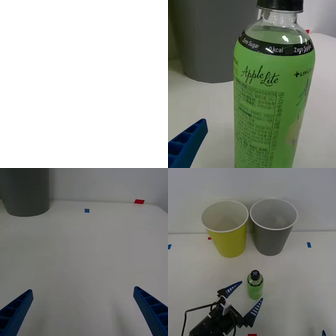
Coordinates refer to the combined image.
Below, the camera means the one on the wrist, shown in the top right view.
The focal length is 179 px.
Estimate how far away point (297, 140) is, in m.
0.17
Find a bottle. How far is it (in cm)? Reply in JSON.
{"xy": [273, 93], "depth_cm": 12.0}
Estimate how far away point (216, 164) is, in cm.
20.9
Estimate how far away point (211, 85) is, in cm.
36.3
